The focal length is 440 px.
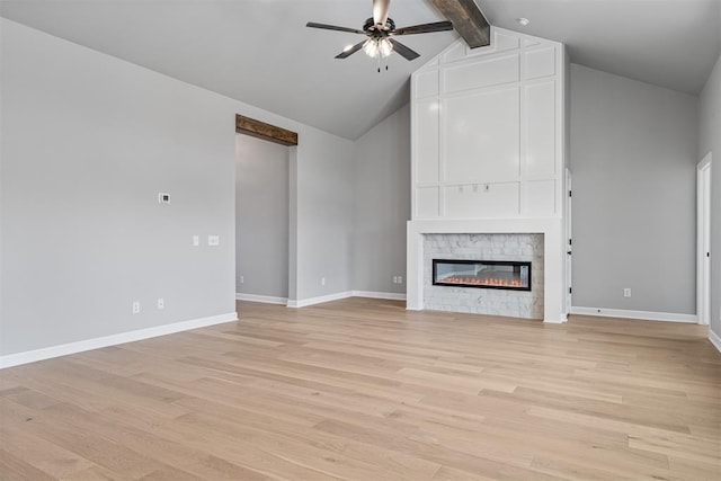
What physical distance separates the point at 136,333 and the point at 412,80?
502cm

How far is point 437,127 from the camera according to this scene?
255 inches

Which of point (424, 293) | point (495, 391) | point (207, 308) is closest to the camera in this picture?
point (495, 391)

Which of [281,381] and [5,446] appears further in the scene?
[281,381]

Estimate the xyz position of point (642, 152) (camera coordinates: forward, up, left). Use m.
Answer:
(5.92, 1.17, -3.77)

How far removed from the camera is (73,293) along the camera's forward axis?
415cm

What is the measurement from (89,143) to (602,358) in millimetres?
5163

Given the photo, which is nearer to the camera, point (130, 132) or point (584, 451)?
point (584, 451)

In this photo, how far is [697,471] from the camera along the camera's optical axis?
1998 millimetres

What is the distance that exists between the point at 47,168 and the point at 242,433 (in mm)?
3165

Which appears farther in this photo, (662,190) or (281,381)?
(662,190)

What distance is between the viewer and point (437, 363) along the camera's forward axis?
149 inches

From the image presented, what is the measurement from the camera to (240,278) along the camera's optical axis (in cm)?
797

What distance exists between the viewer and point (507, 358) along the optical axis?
391 centimetres

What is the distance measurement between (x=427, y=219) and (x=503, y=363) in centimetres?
312

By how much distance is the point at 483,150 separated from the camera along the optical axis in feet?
20.1

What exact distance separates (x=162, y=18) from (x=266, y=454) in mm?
4032

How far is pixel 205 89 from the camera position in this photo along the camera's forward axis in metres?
5.44

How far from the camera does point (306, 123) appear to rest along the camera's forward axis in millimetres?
7102

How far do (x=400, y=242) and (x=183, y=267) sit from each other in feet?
12.6

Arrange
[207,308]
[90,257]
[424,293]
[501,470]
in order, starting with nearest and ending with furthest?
[501,470] < [90,257] < [207,308] < [424,293]

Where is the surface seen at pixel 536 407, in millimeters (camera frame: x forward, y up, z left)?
(2770, -1041, -1100)

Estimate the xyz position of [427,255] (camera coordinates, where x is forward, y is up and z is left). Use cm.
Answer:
(676, -22, -102)
